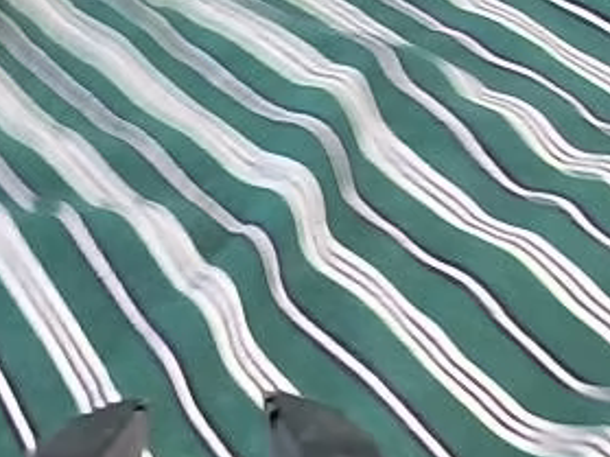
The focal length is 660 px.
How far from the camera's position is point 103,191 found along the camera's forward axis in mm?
225

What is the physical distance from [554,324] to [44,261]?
5.98 inches

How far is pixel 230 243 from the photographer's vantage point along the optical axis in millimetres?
208

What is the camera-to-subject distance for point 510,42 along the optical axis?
0.933 feet

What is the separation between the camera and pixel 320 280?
0.665 ft

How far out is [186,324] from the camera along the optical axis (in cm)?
18.6

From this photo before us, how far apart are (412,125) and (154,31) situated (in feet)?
0.366

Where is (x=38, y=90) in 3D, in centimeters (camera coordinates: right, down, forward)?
(-10.2, -5.2, 25.5)

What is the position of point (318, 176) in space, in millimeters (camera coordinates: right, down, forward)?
(4, -17, 229)

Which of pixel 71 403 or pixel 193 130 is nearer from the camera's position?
pixel 71 403

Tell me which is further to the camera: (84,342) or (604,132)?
(604,132)

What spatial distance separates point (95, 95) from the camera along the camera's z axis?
0.257 metres

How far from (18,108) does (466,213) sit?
16.6 centimetres

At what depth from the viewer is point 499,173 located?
0.239 meters

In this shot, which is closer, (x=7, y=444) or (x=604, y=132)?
(x=7, y=444)

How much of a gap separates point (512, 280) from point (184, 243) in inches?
3.97

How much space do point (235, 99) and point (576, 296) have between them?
0.135 m

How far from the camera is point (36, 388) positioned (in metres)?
0.168

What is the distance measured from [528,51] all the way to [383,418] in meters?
0.169

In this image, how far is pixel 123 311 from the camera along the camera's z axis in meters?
0.187

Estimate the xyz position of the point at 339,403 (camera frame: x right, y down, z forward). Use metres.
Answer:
(0.010, 0.048, 0.179)
